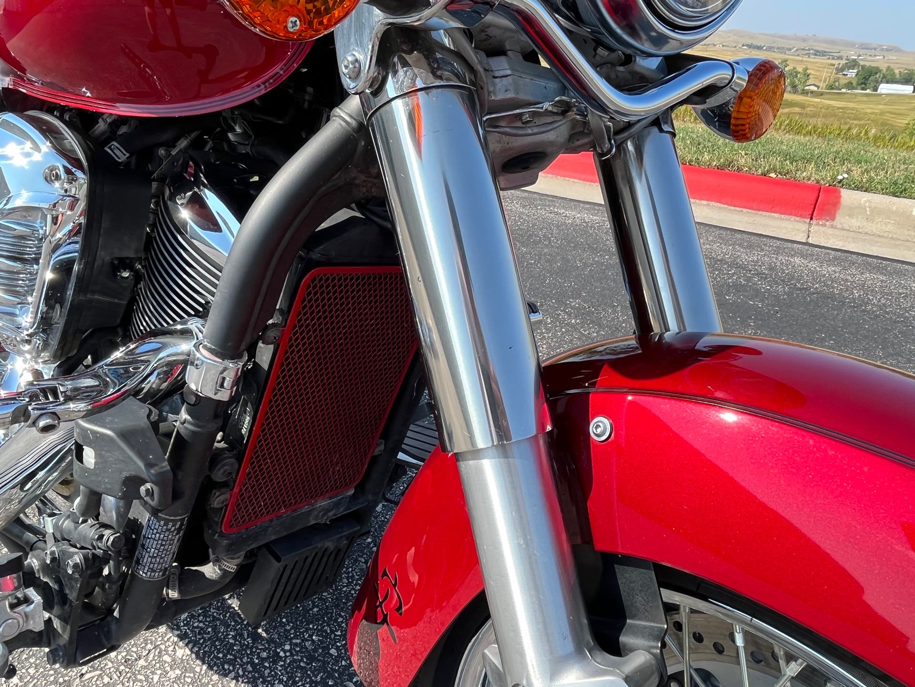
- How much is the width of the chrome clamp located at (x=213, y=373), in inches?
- Roughly 1.8 in.
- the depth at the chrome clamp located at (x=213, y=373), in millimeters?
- It's roughly 1041 mm from the lens.
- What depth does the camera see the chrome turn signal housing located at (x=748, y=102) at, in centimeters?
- Depth: 104.3 cm.
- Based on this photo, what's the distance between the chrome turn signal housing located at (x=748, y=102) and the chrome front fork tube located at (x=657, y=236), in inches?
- About 5.9 in apart.
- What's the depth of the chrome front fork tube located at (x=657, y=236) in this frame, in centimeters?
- Its depth is about 110.4 cm.
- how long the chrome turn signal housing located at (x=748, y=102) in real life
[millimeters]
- around 84 mm
